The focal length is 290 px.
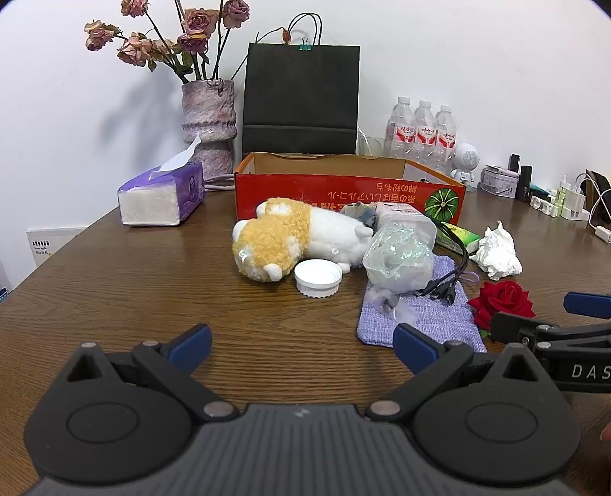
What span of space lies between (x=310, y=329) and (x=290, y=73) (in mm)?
573

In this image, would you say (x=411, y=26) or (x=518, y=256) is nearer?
(x=518, y=256)

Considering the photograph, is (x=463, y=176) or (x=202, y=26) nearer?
(x=202, y=26)

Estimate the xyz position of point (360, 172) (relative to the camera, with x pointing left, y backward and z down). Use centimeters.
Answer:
(-12.4, -58.8, -18.0)

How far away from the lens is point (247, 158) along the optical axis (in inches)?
18.49

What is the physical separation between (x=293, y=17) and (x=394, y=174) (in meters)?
0.503

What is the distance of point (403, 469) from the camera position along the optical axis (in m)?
0.039

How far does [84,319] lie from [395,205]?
0.372 metres

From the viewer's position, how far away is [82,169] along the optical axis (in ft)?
2.300

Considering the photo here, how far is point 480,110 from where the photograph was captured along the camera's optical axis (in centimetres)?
66.2

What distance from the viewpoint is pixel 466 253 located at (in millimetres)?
290

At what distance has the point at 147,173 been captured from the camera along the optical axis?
0.391 m

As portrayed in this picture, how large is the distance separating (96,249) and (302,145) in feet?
1.557

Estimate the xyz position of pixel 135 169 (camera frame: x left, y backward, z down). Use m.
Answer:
(0.501, -0.721, -0.261)

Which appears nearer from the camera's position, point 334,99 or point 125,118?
point 334,99

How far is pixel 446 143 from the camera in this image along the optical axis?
66.2cm

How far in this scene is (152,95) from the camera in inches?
24.85
